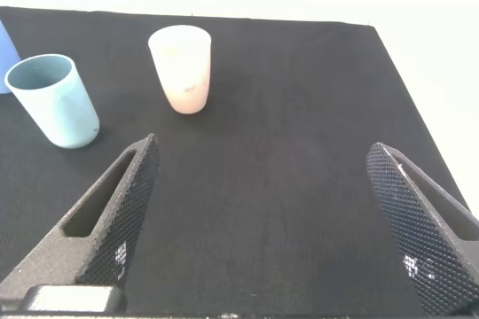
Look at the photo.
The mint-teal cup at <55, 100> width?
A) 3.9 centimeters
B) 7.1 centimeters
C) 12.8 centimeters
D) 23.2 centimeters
B
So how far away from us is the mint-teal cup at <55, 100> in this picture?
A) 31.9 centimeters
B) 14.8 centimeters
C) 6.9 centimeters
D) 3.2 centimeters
A
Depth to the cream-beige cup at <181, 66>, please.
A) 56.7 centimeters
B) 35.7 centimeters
B
